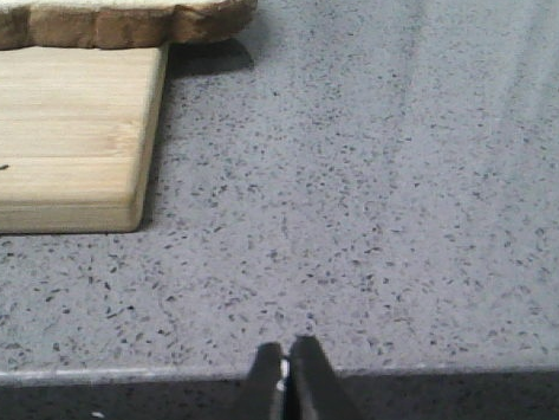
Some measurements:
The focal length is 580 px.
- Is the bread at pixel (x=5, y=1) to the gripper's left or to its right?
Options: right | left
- left
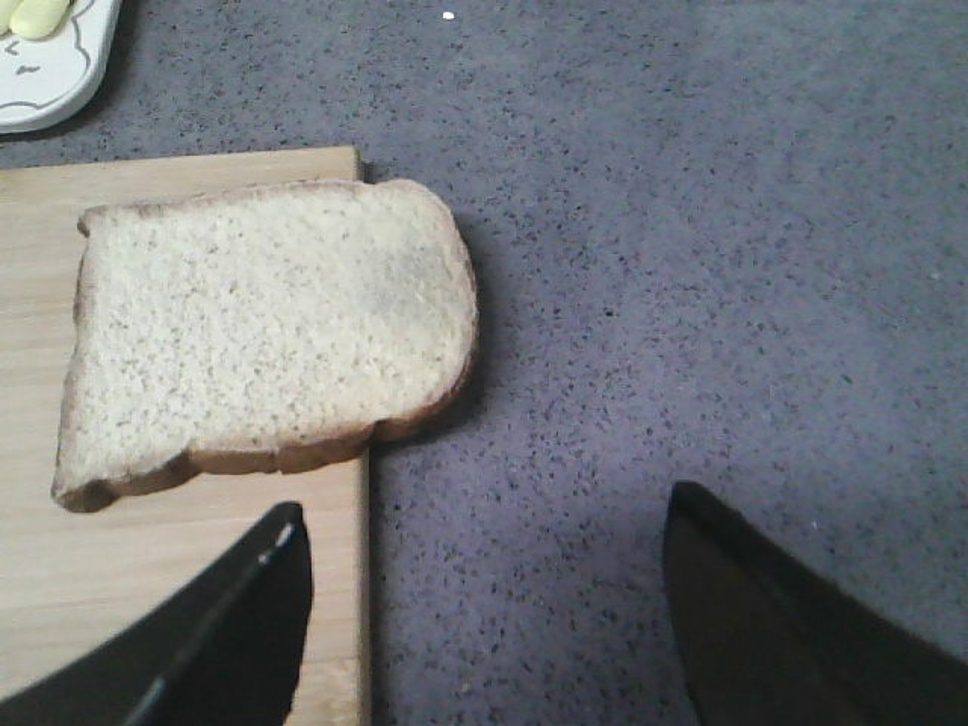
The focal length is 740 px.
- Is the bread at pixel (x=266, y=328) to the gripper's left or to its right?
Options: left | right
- left
